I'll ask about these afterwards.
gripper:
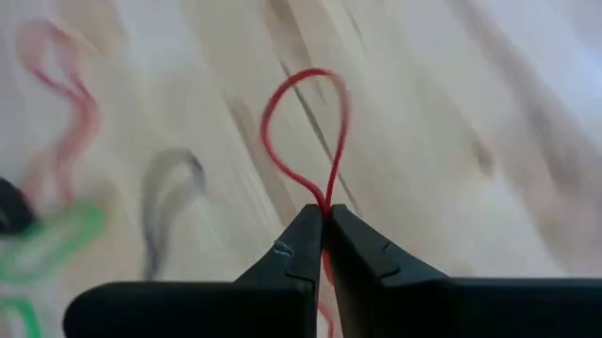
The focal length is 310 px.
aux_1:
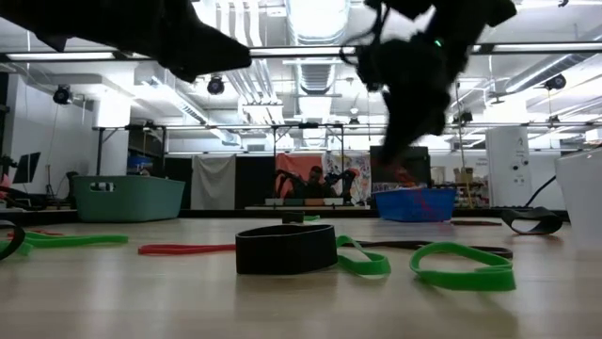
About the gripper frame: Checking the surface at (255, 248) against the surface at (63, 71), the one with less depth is the surface at (255, 248).
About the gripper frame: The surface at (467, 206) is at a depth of 7.1 inches.
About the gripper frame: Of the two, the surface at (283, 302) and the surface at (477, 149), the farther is the surface at (477, 149).
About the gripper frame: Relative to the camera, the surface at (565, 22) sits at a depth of 7.6 inches.
